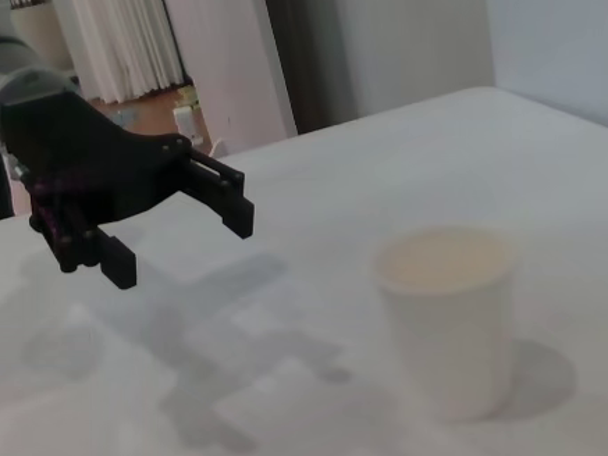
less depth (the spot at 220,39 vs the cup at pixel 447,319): The cup at pixel 447,319
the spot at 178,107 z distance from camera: 298.8 cm
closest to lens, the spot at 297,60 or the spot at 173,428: The spot at 173,428
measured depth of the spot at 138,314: 60.2 cm
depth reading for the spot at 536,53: 81.2 cm
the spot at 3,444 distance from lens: 49.4 cm
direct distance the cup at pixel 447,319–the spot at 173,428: 17.5 cm
